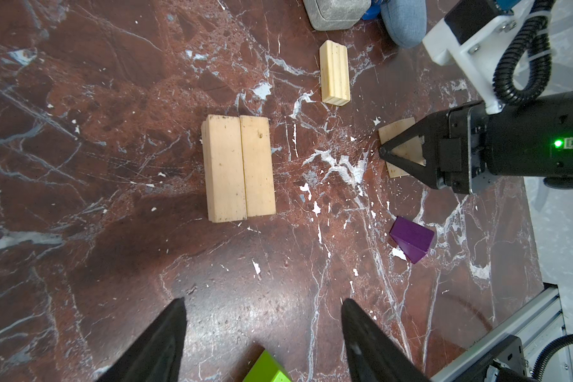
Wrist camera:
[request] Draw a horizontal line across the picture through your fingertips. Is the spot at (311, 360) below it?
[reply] yes
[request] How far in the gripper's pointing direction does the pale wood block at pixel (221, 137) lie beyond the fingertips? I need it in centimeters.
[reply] 10.0 cm
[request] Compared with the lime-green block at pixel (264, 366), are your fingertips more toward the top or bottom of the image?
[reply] top
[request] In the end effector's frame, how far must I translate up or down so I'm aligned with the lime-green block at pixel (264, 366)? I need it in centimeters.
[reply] 11.0 cm down
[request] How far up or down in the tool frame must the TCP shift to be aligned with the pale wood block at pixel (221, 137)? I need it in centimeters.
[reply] 4.8 cm up
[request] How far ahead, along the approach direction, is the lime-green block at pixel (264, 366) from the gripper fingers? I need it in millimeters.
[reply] 34 mm
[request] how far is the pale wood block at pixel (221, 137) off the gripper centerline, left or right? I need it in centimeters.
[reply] 3.2 cm to the left
